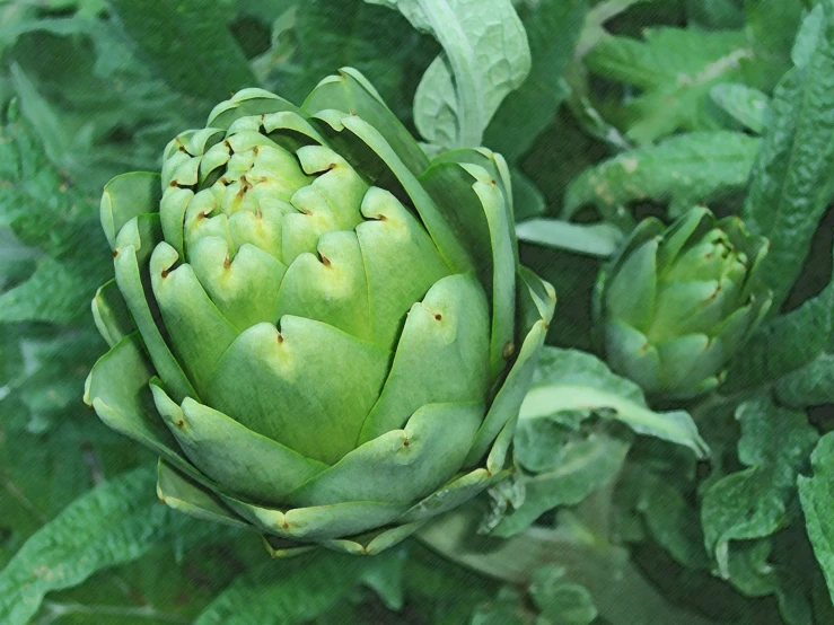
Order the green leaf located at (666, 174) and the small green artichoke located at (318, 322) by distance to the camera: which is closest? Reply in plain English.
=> Between the small green artichoke located at (318, 322) and the green leaf located at (666, 174), the nearer to the camera turns out to be the small green artichoke.
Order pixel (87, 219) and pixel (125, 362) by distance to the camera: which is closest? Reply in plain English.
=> Between pixel (125, 362) and pixel (87, 219), the nearer to the camera turns out to be pixel (125, 362).
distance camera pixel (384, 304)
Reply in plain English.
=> Pixel (384, 304) appears at a camera distance of 0.371 m.
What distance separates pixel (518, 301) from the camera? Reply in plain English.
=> The distance from the camera to pixel (518, 301) is 0.390 m.
